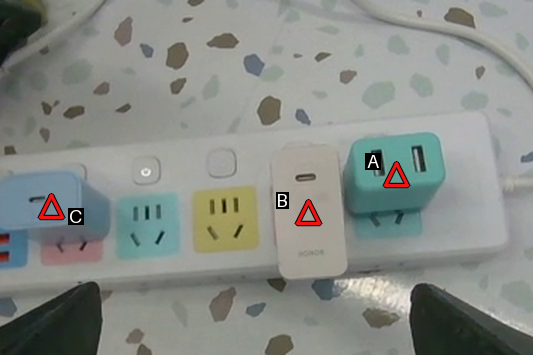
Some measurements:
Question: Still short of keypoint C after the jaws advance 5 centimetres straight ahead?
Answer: yes

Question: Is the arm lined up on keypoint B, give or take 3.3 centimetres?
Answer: no

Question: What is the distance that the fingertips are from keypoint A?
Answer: 12.0 centimetres

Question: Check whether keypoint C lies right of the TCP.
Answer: no

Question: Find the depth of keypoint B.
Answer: 23.0 centimetres

